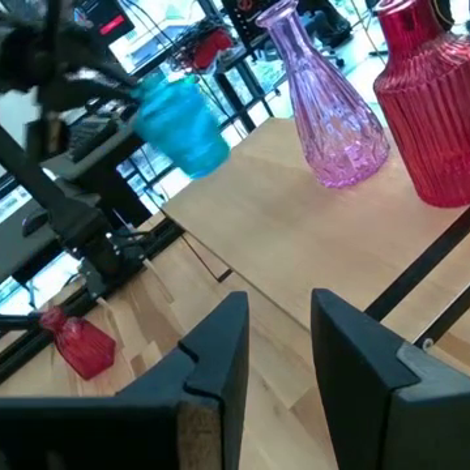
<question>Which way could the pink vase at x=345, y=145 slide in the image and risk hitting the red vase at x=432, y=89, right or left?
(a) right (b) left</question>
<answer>a</answer>
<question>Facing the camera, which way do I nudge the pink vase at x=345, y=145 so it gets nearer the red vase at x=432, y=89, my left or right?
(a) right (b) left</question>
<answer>b</answer>
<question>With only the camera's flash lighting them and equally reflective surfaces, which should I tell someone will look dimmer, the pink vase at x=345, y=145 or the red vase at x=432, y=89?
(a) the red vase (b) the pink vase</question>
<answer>b</answer>
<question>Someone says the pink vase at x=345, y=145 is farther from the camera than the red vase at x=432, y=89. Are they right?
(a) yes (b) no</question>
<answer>a</answer>
